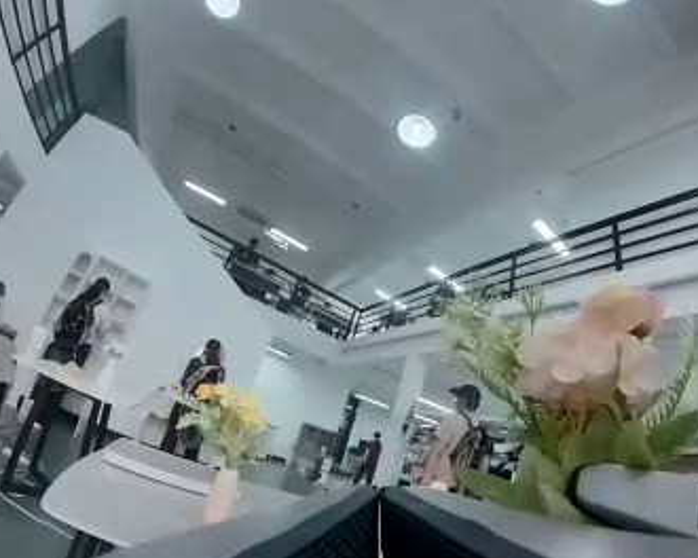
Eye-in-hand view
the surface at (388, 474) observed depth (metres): 3.30
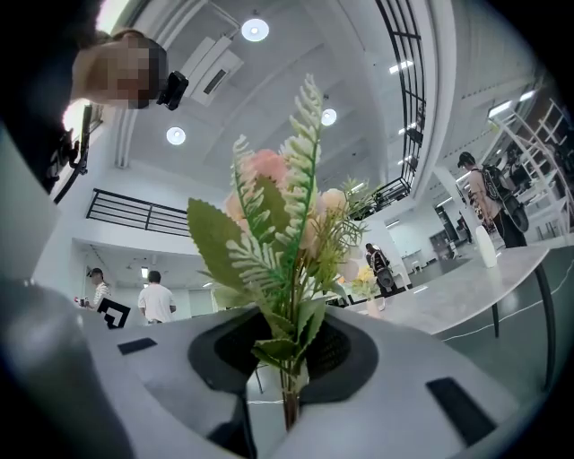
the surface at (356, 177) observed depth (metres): 6.69
